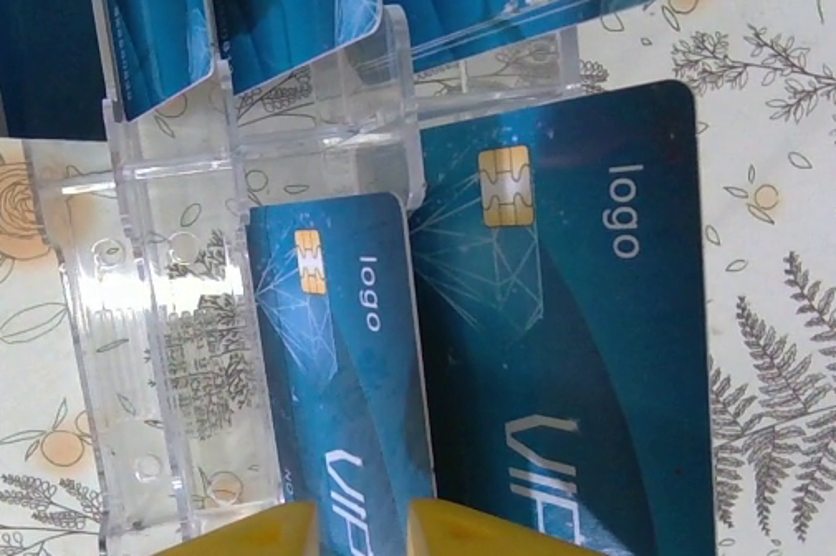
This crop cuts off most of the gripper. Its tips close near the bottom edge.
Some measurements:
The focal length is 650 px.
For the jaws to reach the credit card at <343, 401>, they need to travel 0.3 cm left, 0.9 cm up and 1.9 cm forward.
